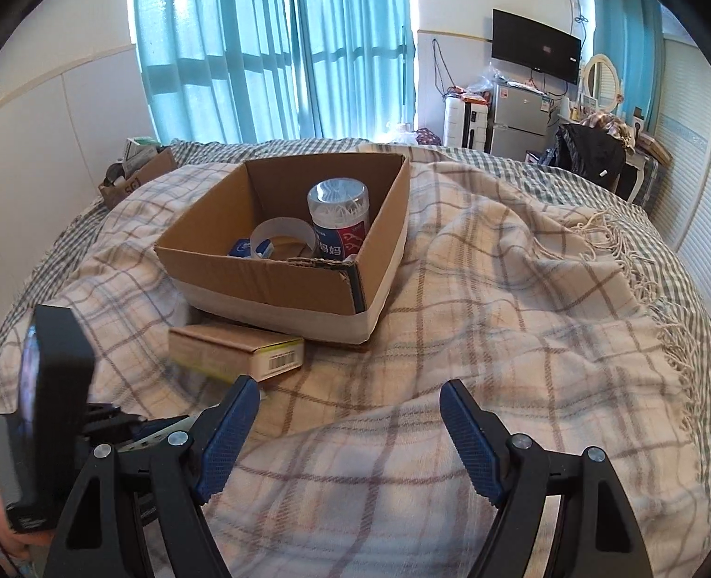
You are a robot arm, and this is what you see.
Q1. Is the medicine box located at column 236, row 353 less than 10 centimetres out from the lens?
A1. no

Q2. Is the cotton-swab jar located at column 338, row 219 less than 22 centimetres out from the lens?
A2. no

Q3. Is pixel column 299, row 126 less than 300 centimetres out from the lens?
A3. yes

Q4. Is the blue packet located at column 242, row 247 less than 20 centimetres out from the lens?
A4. no

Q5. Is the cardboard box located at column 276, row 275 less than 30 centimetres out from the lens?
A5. yes

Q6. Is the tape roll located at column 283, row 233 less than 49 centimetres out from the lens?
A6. yes

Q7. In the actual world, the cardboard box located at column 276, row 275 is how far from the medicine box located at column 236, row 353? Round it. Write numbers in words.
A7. six centimetres

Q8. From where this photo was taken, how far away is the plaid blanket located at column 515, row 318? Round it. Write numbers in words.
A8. twenty-three centimetres

